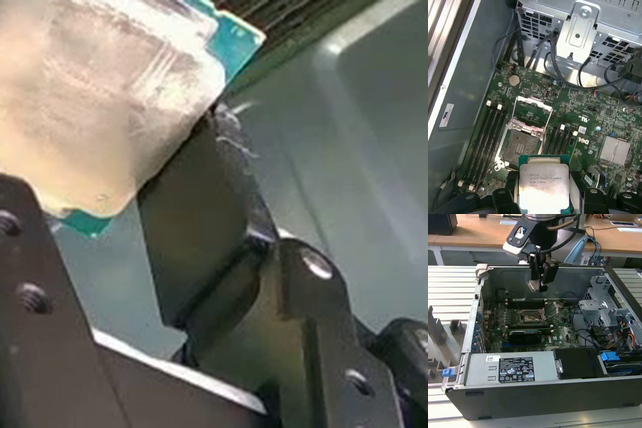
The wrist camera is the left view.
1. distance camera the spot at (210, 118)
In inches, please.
6
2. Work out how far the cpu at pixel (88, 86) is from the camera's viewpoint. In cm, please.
14
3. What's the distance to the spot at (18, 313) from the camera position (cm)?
7
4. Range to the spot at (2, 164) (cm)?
15
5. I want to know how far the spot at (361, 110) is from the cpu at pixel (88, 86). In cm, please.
19
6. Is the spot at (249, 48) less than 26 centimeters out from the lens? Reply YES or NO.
YES
